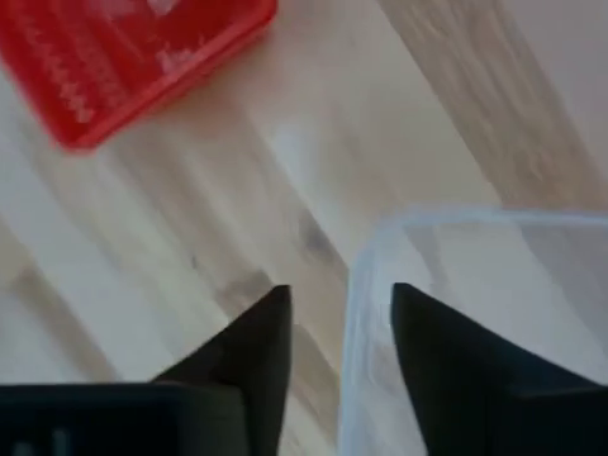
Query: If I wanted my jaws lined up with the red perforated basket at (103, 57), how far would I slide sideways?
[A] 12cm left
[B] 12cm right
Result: A
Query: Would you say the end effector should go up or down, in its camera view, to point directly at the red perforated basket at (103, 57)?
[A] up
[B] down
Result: A
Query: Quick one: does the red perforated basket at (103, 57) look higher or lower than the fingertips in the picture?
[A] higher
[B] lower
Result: A
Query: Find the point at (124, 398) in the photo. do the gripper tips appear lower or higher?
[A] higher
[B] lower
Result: A
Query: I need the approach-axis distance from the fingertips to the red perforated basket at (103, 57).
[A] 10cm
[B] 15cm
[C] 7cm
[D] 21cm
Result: B
